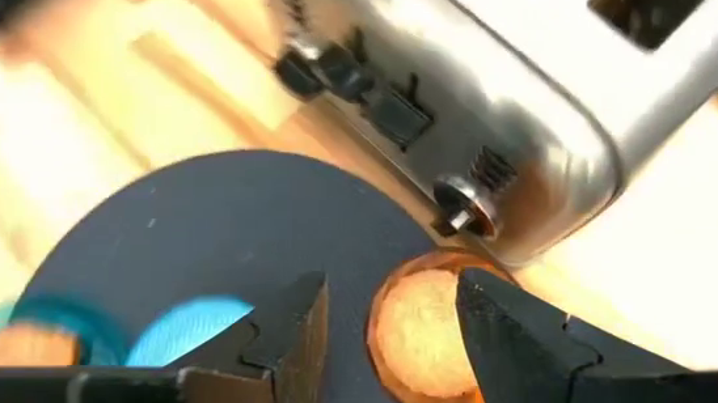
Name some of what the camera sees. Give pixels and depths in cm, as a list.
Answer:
- cup (425, 334): 25.3 cm

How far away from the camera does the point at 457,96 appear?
20.8 cm

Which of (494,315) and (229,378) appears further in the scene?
(494,315)

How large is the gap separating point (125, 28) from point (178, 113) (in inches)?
4.71

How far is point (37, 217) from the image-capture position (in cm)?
36.9

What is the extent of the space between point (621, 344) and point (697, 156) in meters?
0.39

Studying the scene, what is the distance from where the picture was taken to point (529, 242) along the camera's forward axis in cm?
26.9

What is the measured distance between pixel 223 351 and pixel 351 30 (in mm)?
211

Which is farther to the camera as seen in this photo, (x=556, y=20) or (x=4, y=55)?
(x=4, y=55)

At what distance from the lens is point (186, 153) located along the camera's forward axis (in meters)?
0.38

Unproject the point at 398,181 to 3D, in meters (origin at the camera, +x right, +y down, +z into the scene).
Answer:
(0.034, -0.017, 0.366)

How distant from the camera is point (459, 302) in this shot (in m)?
0.11

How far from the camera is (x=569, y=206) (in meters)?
0.21

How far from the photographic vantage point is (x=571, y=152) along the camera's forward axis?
0.610ft

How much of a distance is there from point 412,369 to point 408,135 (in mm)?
130

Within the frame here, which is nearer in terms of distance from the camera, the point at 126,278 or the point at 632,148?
the point at 632,148

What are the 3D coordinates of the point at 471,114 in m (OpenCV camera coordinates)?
(0.055, -0.043, 0.210)

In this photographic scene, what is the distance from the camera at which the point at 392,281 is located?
246 mm
